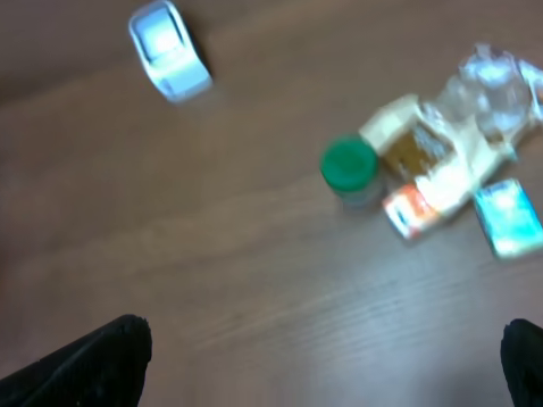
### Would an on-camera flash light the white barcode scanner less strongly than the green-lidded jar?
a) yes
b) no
a)

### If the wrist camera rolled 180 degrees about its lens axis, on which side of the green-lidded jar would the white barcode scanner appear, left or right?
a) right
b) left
a)

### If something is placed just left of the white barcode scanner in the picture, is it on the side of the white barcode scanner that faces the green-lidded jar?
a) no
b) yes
a)

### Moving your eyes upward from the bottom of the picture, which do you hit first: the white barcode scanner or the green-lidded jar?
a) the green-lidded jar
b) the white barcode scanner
a)

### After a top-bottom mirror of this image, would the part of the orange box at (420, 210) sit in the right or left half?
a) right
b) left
a)

